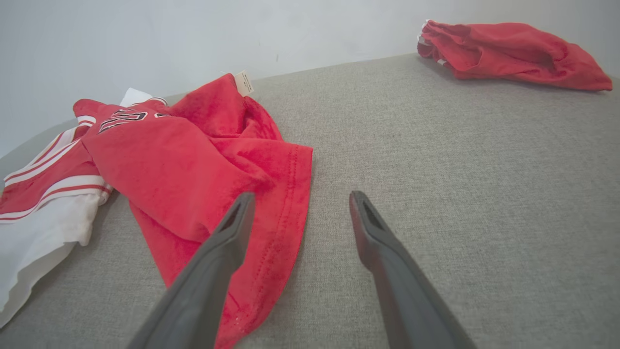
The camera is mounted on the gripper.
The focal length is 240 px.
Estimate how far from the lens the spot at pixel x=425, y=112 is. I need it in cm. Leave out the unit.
22.8

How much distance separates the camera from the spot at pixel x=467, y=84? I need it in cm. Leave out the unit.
25.7

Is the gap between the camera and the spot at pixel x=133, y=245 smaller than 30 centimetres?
yep

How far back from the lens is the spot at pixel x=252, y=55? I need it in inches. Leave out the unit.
22.0

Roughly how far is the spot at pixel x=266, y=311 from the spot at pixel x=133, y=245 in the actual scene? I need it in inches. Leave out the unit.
4.9

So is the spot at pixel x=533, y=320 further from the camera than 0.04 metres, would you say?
yep

